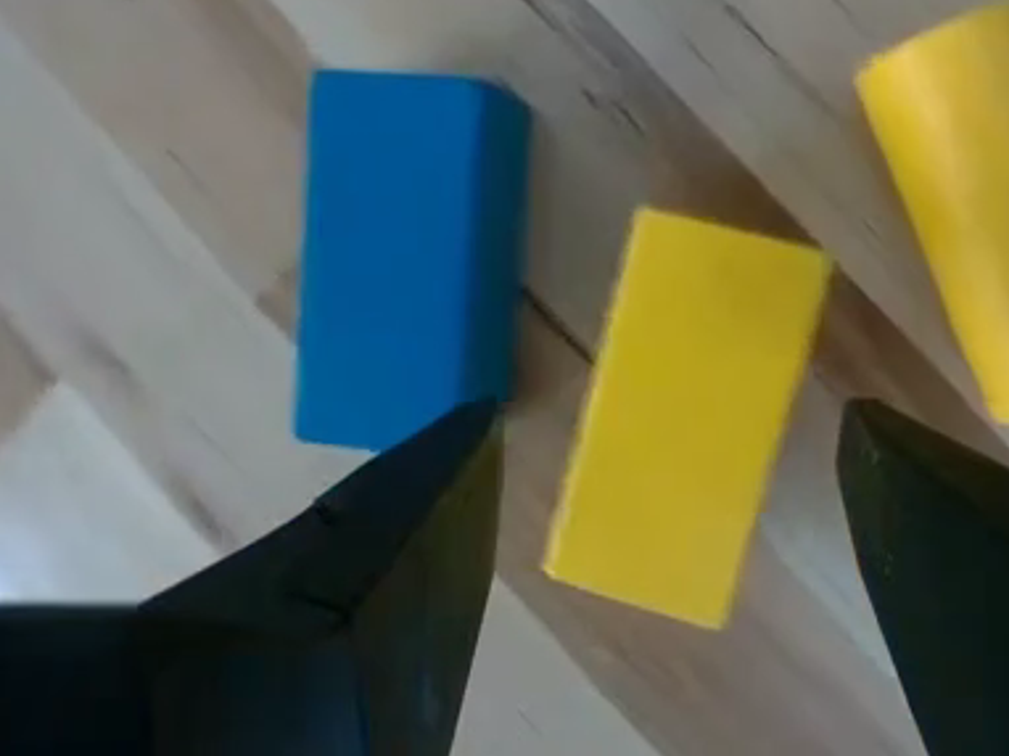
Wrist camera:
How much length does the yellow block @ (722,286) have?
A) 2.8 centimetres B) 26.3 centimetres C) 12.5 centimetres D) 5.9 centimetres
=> D
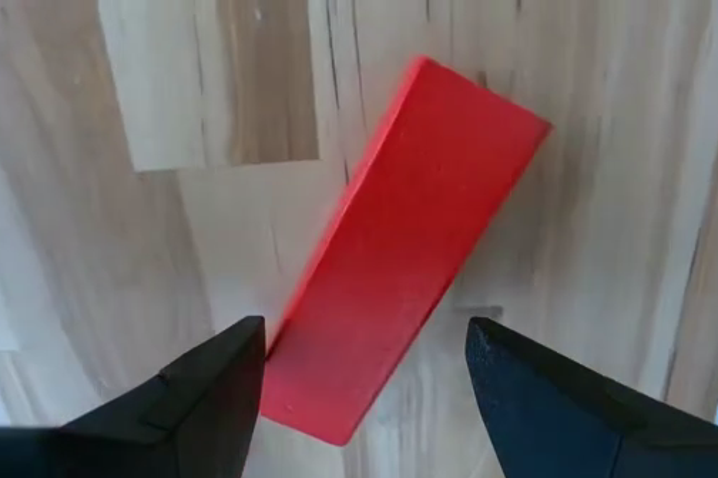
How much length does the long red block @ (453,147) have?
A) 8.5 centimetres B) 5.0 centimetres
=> A
